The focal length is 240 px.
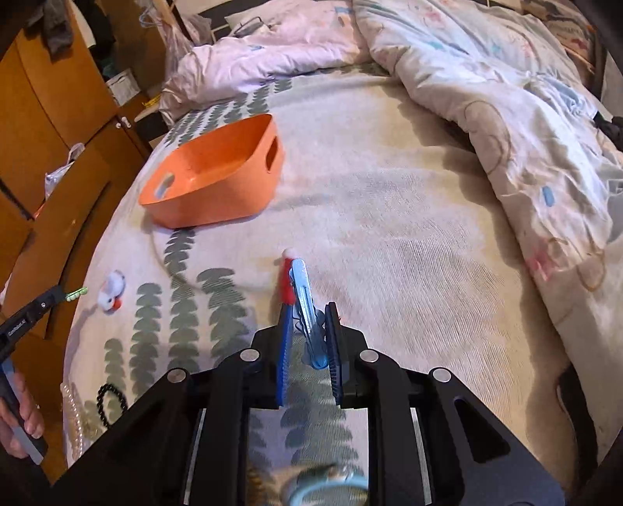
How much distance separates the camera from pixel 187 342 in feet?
0.690

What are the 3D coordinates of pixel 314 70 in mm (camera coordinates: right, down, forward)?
(20, -508, 543)

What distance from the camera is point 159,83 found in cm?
108.5

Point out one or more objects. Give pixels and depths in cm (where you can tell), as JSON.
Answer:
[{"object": "long light-blue hair clip", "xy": [304, 299], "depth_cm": 11.9}, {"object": "pearl strand", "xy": [74, 412]}]

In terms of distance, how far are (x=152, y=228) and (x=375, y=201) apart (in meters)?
0.312

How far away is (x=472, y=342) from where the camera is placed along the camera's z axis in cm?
14.6

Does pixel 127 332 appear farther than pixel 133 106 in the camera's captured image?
No

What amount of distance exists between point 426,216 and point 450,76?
0.312m

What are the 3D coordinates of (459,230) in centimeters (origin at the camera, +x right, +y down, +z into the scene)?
(14.3, -1.9, 19.5)

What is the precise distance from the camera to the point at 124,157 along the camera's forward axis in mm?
1048

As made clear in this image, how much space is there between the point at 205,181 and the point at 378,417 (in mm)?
388

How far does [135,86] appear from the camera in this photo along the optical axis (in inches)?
40.90

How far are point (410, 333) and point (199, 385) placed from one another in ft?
0.511

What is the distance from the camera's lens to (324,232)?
23.3cm

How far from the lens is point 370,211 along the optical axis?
0.768 feet

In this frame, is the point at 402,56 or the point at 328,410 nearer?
the point at 328,410

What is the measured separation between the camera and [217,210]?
0.844 ft

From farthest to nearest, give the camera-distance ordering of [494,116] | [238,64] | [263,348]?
[238,64]
[494,116]
[263,348]
